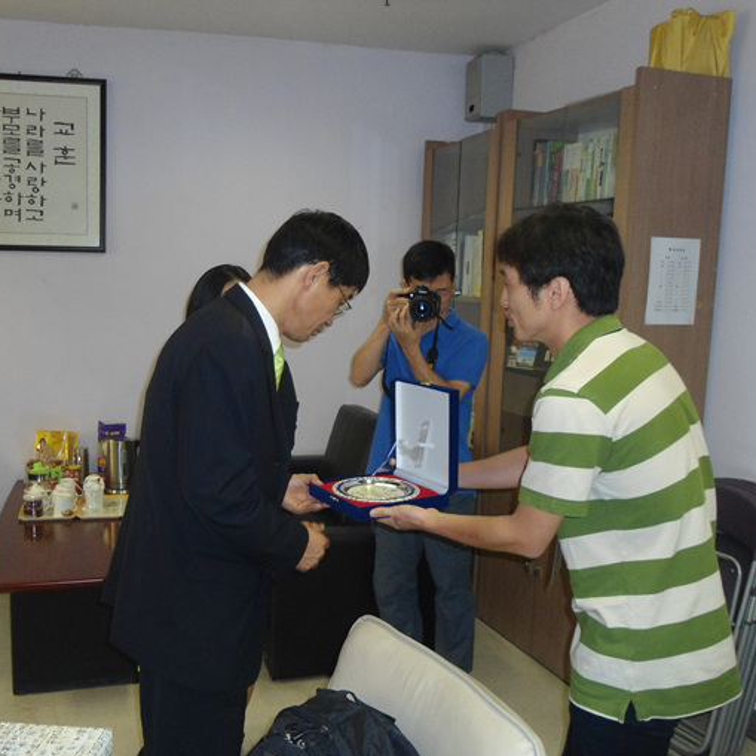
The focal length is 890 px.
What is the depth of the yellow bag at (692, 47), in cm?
316.6
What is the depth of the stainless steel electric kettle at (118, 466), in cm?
445.0
